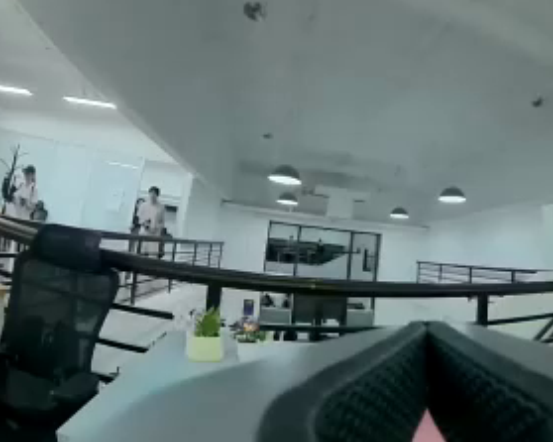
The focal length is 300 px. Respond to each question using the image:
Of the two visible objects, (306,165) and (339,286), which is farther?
(306,165)

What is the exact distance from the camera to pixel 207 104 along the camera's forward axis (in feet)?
15.485

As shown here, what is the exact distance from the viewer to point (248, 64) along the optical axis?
4.011m

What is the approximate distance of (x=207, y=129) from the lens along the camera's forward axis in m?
5.045

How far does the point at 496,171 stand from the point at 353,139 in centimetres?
288.1

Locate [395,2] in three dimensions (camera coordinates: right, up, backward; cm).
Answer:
(98.4, 216.8, -232.9)

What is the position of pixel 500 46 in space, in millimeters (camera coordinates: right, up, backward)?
(2294, 1953, -2263)

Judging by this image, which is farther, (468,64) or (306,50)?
(306,50)

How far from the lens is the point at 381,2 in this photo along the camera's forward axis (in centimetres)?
238.8

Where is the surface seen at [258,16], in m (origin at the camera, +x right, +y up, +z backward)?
(-0.268, 1.602, -2.210)

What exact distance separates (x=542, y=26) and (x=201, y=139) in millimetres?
4982

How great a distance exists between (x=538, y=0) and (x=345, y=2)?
1960 millimetres

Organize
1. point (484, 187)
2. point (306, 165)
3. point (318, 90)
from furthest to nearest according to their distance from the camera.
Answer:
point (306, 165), point (484, 187), point (318, 90)

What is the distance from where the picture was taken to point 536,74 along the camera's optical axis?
7.792 feet

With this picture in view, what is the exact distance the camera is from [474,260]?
5.716 m

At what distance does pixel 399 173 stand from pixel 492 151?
2.378 m

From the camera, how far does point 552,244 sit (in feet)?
12.001

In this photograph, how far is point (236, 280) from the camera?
4.648ft

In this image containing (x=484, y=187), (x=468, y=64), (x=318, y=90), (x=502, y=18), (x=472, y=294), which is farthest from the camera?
(x=484, y=187)

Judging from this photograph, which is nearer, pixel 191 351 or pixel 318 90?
pixel 191 351

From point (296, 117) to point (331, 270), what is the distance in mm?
4686

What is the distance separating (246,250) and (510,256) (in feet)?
20.694

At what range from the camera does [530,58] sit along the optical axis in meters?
2.195
